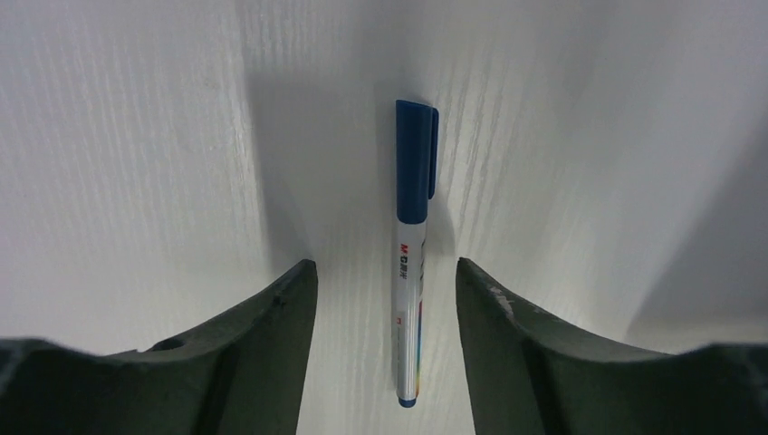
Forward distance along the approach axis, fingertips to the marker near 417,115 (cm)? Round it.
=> 2
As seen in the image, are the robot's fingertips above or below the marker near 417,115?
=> below
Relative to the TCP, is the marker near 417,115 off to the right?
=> yep
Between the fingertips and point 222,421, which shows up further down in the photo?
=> point 222,421
